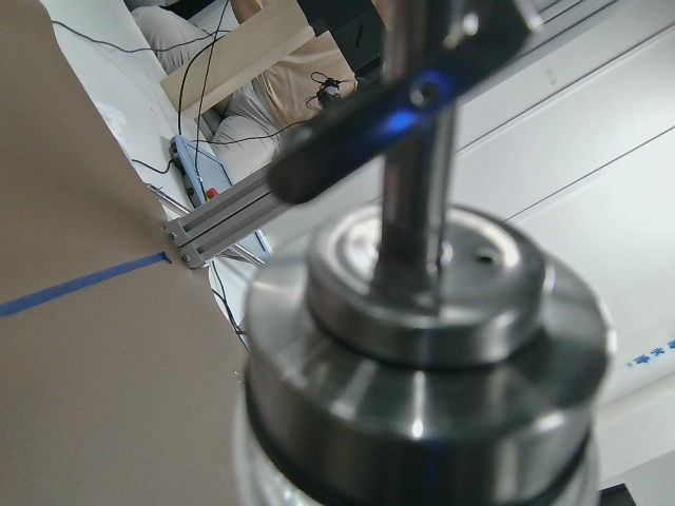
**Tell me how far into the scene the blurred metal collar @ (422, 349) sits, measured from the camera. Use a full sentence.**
From where the picture was taken, the blurred metal collar @ (422, 349) is about 107 millimeters away.

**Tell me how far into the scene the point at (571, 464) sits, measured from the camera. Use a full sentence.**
From where the picture was taken, the point at (571, 464) is about 117 millimeters away.

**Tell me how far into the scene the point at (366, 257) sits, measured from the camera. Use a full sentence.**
From where the picture was taken, the point at (366, 257) is about 124 millimeters away.

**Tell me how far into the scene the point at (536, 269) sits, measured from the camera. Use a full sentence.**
From where the picture was taken, the point at (536, 269) is about 120 millimeters away.

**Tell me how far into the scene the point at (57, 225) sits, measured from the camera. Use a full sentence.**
From where the picture was taken, the point at (57, 225) is about 450 millimeters away.

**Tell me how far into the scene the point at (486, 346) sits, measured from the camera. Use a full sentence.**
From where the picture was taken, the point at (486, 346) is about 108 millimeters away.

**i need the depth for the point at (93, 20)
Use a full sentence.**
Along the camera's viewing axis, the point at (93, 20) is 1034 millimeters out.

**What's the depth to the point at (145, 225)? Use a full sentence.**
The image puts the point at (145, 225) at a depth of 588 millimeters.

